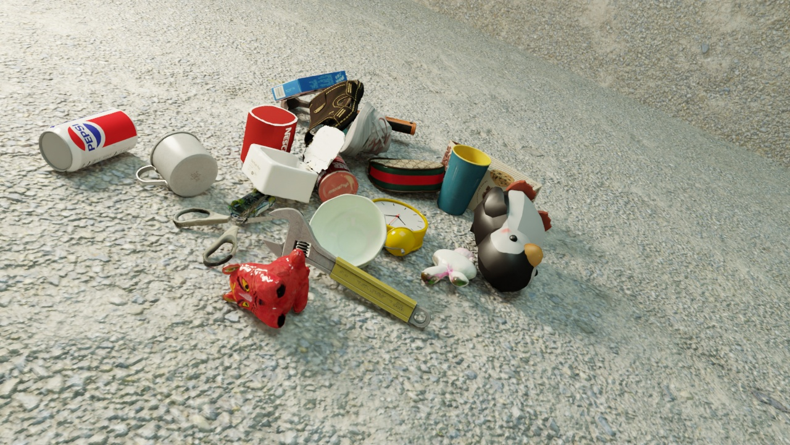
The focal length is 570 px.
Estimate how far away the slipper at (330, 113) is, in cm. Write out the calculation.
Opposite edges: (361, 83), (306, 145)
Real size parallel to the image plane ≈ 17.2 cm
Size in pixels = √((361 - 306)² + (145 - 83)²) = 83 px
Depth = focal length · real size / size in pixels = 570 · 17.2 / 83 = 118.1 cm
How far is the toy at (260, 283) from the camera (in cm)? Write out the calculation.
Opposite edges: (222, 296), (308, 296)
Real size parallel to the image plane ≈ 11.1 cm
Size in pixels = 308 - 222 = 86 px
Depth = focal length · real size / size in pixels = 570 · 11.1 / 86 = 73.6 cm
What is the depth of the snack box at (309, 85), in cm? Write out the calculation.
Opposite edges: (272, 94), (346, 74)
Real size parallel to the image plane ≈ 16.8 cm
Size in pixels = √((346 - 272)² + (94 - 74)²) = 77 px
Depth = focal length · real size / size in pixels = 570 · 16.8 / 77 = 124.4 cm
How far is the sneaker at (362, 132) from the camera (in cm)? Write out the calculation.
Opposite edges: (368, 102), (368, 154)
Real size parallel to the image plane ≈ 10.5 cm
Size in pixels = 154 - 102 = 52 px
Depth = focal length · real size / size in pixels = 570 · 10.5 / 52 = 115.1 cm
